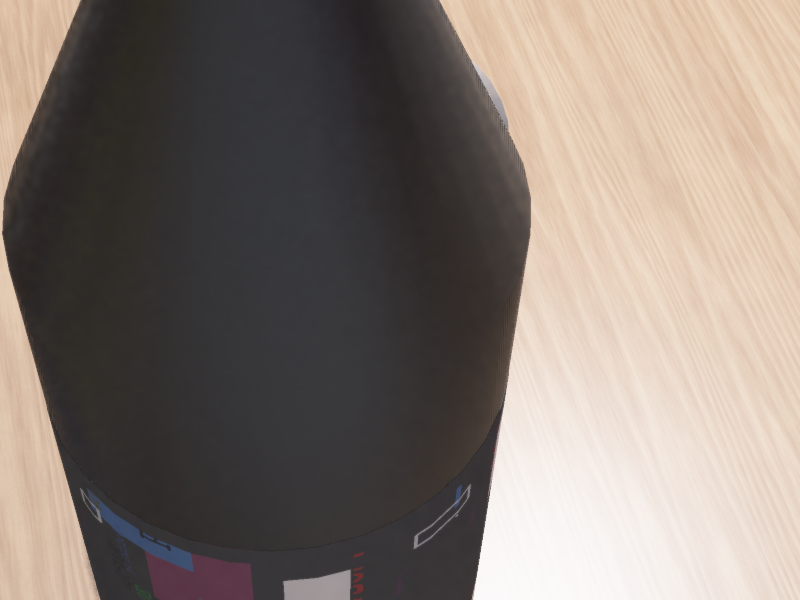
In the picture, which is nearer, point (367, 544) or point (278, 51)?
point (278, 51)

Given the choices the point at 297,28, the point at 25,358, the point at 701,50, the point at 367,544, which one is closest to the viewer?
the point at 297,28

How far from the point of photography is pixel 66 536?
396 millimetres

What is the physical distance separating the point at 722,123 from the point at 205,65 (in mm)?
340

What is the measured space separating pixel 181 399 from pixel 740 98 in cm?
33.8

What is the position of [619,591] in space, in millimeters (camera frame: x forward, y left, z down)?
(392, -56, 74)

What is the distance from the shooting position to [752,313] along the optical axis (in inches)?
17.56

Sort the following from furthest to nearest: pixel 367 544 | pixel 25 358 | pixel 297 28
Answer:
pixel 25 358, pixel 367 544, pixel 297 28

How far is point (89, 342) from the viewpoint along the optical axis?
0.202 metres

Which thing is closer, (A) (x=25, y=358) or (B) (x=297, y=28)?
(B) (x=297, y=28)

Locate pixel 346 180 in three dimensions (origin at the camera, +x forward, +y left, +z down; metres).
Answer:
(0.186, 0.006, -0.014)

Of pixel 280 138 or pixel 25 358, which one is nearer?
pixel 280 138

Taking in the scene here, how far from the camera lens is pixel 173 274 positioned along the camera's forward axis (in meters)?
0.191

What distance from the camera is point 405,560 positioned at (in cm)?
24.6

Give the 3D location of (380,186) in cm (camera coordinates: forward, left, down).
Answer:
(18.9, 0.2, -1.4)

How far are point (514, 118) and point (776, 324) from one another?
0.351 ft

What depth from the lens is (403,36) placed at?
0.185 m

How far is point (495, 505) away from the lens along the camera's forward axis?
40.5 centimetres

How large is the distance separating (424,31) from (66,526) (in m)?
0.244

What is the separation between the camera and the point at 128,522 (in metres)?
0.235

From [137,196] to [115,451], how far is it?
0.153 feet

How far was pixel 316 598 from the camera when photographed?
0.797 ft

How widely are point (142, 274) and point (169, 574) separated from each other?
0.068 meters
